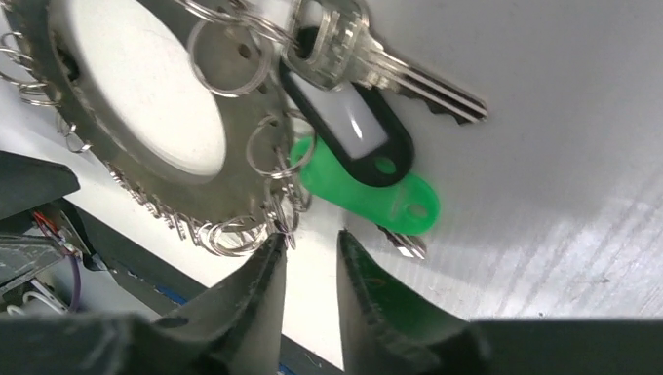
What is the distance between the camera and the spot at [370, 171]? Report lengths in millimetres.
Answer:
120 millimetres
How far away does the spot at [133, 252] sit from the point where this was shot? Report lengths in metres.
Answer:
0.325 metres
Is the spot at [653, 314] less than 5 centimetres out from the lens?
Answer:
No
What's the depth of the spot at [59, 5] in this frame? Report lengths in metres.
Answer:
0.155 metres
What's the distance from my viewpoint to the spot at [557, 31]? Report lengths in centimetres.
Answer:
7.8 centimetres
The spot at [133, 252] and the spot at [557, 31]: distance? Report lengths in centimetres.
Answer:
32.7 centimetres
